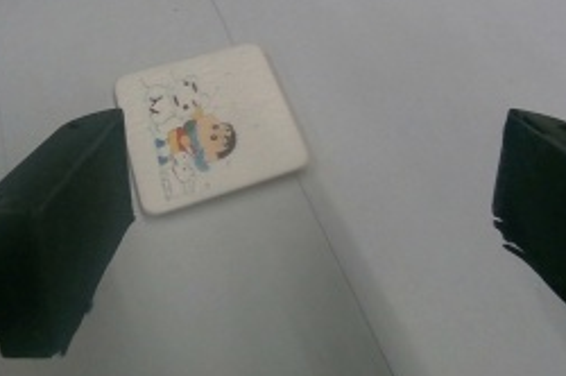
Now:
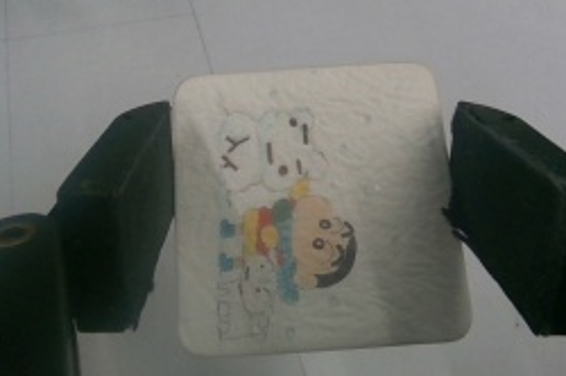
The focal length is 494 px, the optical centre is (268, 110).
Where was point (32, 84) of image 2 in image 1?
[15, 38]
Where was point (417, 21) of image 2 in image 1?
out of view
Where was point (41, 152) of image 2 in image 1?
[32, 108]
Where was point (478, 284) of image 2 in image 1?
hidden
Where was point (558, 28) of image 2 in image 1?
out of view
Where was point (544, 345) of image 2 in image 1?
out of view
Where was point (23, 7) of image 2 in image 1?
out of view
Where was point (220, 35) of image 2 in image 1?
out of view
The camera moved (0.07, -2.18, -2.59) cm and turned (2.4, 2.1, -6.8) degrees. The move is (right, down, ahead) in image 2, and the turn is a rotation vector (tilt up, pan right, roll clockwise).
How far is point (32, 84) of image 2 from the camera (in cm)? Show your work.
Same point in image 1: (15, 38)
Lens distortion: small
Without the rotation = (15, 38) rotated by (-2.4, -2.1, 6.8) degrees = (3, 27)
Disparity in y = 27 − 84 = -57 px
Pixels from centre = 27 − 110 = -83 px
Depth = (focal length × move down − pixels from centre × move ahead) / disparity = (494 × (-2.18) − (-83) × (-2.59)) / (-57) = (-1076.92 − 214.97) / (-57) = -1291.89 / (-57) = 22.7 cm
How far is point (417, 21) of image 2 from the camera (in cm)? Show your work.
Same point in image 1: out of view, so can't triangulate
Depth ≈ 27.3 cm
